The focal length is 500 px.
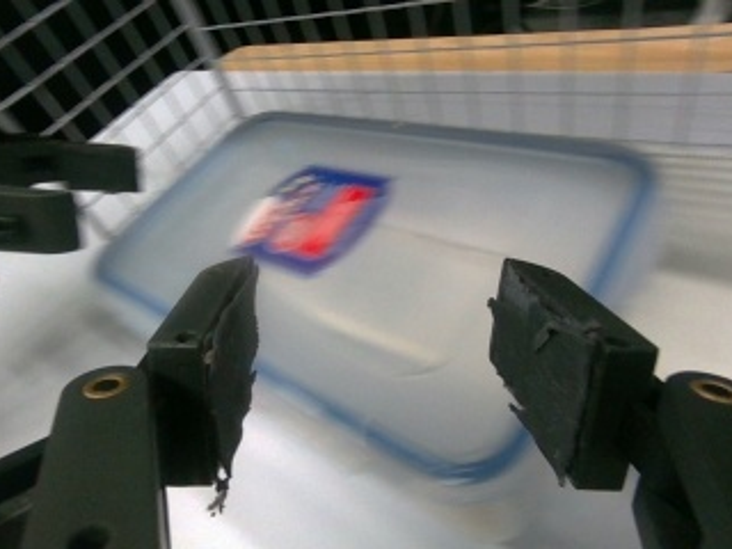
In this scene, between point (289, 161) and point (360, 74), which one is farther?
point (360, 74)

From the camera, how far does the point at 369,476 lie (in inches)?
7.78

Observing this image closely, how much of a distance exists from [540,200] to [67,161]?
235 mm

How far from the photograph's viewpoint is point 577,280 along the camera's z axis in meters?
0.217

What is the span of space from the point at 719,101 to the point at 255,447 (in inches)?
11.60

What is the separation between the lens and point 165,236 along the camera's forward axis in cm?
32.9

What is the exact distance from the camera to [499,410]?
0.202m

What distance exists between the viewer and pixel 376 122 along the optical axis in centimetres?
35.3

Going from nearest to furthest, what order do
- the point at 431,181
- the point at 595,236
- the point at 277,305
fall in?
1. the point at 595,236
2. the point at 277,305
3. the point at 431,181

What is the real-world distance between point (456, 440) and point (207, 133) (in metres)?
0.351

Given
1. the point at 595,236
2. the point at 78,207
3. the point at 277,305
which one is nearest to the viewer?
the point at 78,207

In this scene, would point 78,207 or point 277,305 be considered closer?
point 78,207

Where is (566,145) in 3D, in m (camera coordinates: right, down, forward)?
(0.107, -0.070, 0.276)

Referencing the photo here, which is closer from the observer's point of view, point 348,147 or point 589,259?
point 589,259

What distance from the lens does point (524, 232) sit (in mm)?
244

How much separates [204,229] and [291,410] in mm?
150

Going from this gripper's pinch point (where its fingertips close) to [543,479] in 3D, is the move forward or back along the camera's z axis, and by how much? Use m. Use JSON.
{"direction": "forward", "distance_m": 0.069}

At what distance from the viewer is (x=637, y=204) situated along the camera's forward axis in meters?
0.236

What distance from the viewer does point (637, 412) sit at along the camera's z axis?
0.236ft

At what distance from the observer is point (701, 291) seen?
7.82 inches

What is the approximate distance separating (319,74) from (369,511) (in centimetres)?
38.1

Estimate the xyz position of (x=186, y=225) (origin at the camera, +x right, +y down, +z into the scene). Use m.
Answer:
(-0.122, -0.033, 0.329)

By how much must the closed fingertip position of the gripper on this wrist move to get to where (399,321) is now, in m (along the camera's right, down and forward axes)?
(0.015, 0.015, 0.115)

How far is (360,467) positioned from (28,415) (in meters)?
0.202

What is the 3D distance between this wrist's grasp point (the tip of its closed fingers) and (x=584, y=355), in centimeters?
5.0

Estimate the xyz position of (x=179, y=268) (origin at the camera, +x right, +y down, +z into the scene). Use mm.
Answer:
(-117, -4, 303)

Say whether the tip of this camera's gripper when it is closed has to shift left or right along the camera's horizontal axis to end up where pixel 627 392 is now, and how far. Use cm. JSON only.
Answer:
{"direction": "right", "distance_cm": 3.7}
